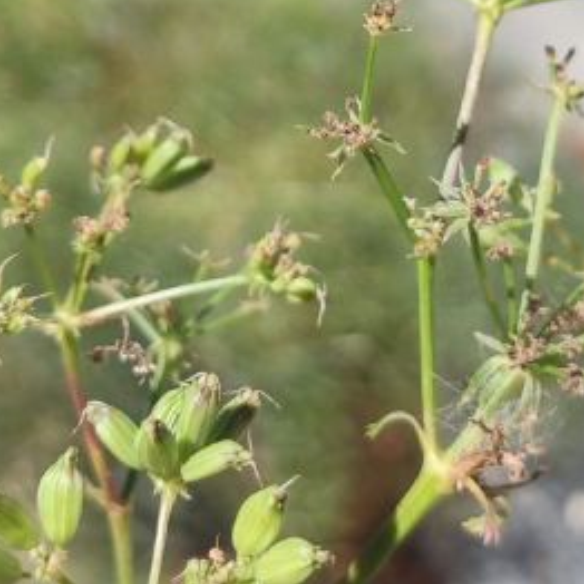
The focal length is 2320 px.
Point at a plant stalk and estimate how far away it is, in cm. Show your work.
Position in the image: (469, 96)
Endpoints: (446, 192), (491, 10)
Span in pixels = sqrt((491 - 446)^2 + (192 - 10)^2) = 187 px
Physical span: about 1.1 cm
Depth = focal length * physical span / span in pixels = 2320 * 1.1 / 187 = 13.6 cm
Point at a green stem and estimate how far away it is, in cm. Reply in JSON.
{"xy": [103, 480], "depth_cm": 13.7}
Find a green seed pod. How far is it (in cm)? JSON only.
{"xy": [61, 500], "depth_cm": 13.4}
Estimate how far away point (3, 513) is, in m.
0.134
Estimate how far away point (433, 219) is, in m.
0.132
